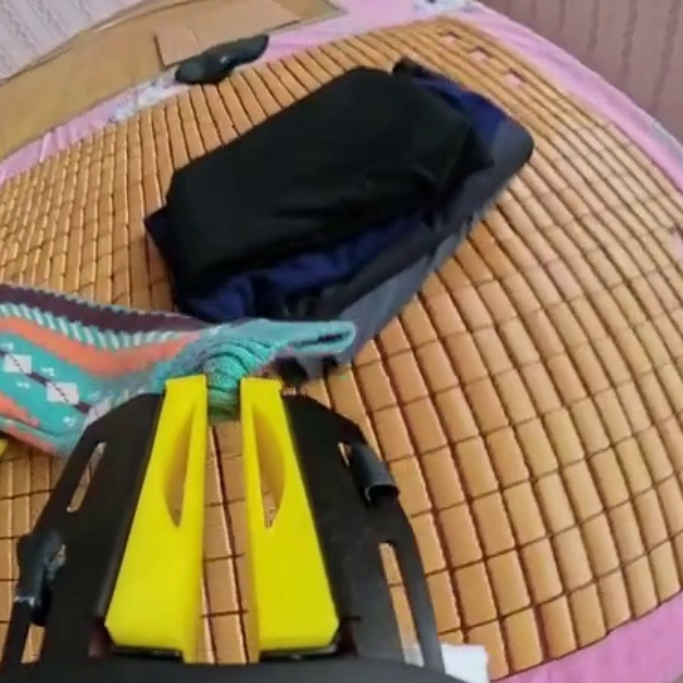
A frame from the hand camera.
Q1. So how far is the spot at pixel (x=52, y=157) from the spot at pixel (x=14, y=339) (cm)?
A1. 50.2

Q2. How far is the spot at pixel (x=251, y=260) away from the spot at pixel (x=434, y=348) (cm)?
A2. 17.4

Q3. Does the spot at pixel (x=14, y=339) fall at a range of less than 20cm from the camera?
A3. no

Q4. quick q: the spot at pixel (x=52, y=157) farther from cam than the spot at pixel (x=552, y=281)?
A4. yes

